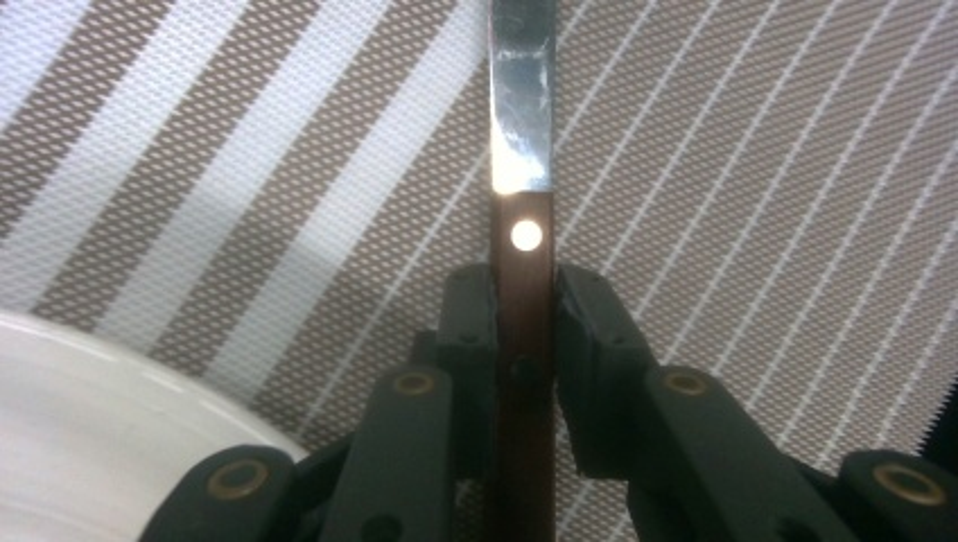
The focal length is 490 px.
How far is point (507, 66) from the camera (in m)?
0.090
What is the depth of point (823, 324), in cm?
12.9
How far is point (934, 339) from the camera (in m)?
0.134
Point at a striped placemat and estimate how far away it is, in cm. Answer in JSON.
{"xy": [733, 170], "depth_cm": 12.3}
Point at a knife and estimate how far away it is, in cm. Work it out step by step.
Pixel: (520, 111)
Edge pixels: (494, 270), (553, 271)
Size in the image = √((553 - 494)² + (271 - 270)²) = 59 px
Actual size ≈ 1.1 cm
Distance = focal length × actual size / size in the image = 490 × 1.1 / 59 = 9.1 cm
